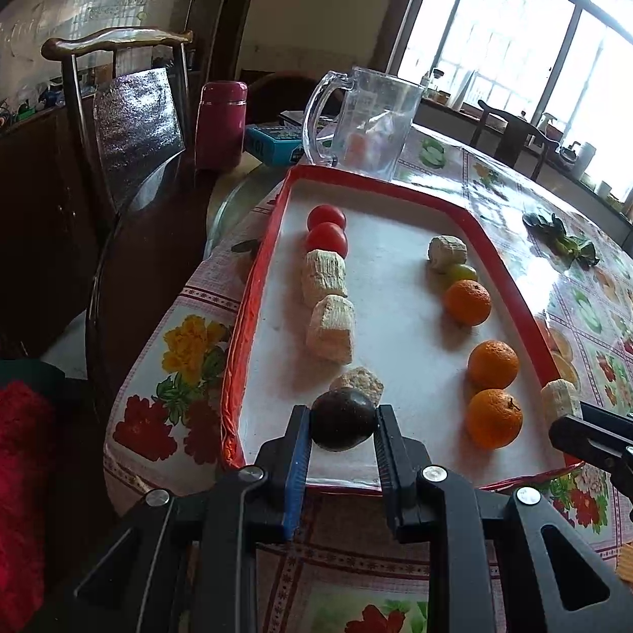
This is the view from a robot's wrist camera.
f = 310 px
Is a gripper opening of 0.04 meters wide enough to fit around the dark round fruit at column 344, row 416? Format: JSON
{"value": true}
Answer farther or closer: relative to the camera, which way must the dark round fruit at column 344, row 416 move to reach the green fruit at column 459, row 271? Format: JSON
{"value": "farther"}
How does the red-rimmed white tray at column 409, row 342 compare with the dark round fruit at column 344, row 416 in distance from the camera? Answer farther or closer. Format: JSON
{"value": "farther"}
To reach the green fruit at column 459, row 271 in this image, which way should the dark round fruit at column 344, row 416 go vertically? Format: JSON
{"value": "up"}
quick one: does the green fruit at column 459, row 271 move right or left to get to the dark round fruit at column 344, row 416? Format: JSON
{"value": "left"}
